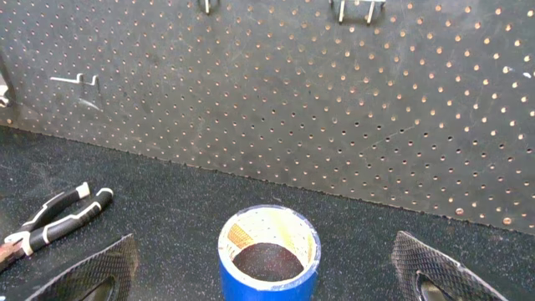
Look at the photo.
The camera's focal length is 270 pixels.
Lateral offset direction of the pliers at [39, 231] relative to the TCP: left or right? left
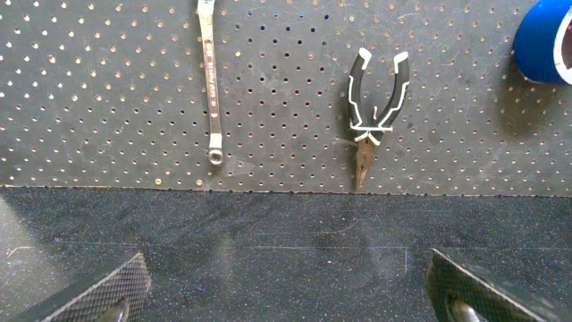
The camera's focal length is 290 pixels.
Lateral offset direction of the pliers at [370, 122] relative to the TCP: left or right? right
